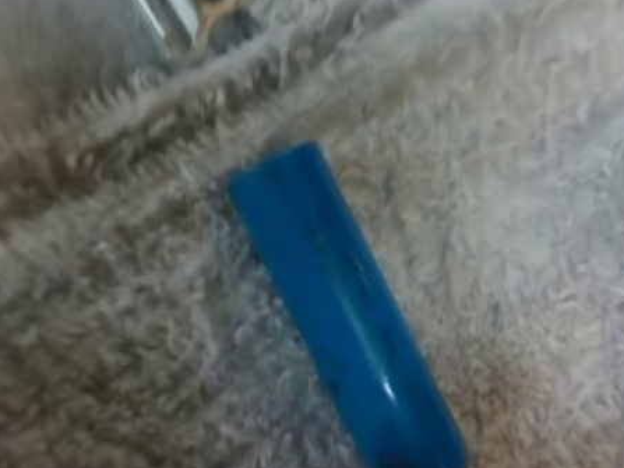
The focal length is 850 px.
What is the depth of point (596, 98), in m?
0.18
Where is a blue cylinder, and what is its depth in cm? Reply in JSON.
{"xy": [309, 240], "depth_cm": 14.5}
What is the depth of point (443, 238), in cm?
16.6
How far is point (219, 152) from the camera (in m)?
0.15
